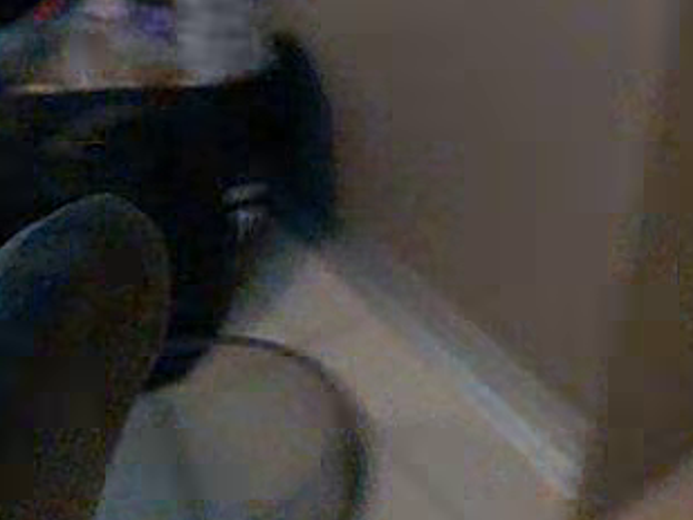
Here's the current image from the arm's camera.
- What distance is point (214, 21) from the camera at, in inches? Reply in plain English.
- The camera is 37.4 inches from point (214, 21).
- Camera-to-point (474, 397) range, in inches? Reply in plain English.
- Estimated at 39.5 inches.
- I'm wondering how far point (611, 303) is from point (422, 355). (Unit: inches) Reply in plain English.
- About 14.7 inches.
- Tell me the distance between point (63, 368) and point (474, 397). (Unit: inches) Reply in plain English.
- Best guess: 37.4 inches.
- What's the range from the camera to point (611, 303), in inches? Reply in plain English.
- 27.7 inches, roughly.
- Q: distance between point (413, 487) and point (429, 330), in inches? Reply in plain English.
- I'd say 7.4 inches.
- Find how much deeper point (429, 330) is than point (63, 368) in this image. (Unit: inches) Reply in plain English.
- 38.3 inches behind.
